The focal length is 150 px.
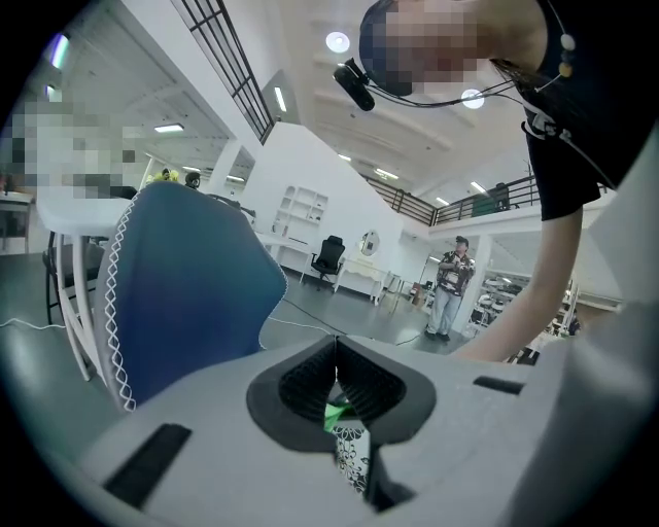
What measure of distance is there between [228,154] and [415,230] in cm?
570.1

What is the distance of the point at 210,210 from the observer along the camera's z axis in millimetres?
223

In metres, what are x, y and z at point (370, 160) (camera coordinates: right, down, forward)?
(1.885, -5.029, 6.730)

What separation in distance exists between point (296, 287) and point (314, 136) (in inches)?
140.55

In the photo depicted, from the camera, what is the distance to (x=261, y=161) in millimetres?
3162

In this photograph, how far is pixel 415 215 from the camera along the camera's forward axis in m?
5.032

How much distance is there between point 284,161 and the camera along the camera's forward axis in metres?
3.171

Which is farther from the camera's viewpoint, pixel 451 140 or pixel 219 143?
pixel 451 140

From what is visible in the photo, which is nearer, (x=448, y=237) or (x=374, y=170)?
(x=448, y=237)

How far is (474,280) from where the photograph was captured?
2858 millimetres

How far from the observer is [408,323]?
8.902 feet

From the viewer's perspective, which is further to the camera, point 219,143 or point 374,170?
point 374,170

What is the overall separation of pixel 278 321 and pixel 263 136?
4377 millimetres

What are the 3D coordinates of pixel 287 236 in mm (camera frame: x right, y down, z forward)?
(-947, -555, 3243)

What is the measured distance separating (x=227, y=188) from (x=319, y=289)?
5.468m

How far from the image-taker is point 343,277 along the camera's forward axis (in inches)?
137.21

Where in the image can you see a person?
(451,284)

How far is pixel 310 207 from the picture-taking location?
3.218m
